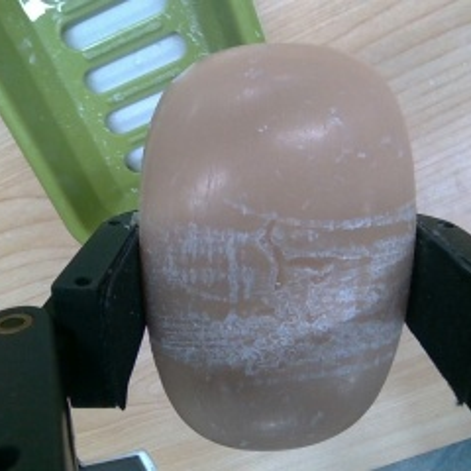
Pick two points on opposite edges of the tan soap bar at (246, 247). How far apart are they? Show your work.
Real size ≈ 4.6 cm
Opposite edges: (142, 247), (411, 247)
Apparent size = 411 - 142 = 269 px
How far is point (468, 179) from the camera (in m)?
0.20
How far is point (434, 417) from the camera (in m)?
0.26
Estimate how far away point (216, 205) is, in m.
0.07
